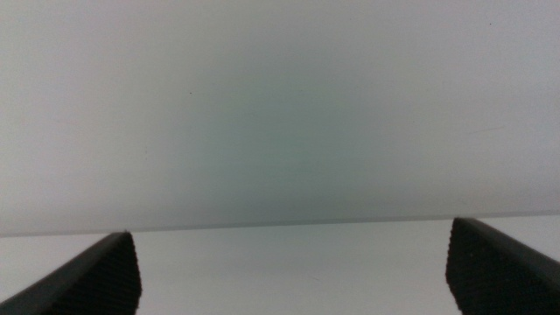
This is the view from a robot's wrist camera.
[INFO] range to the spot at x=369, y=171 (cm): 65
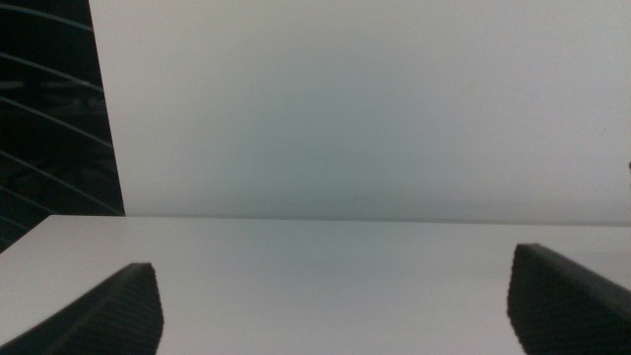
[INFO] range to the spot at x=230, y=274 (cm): 48
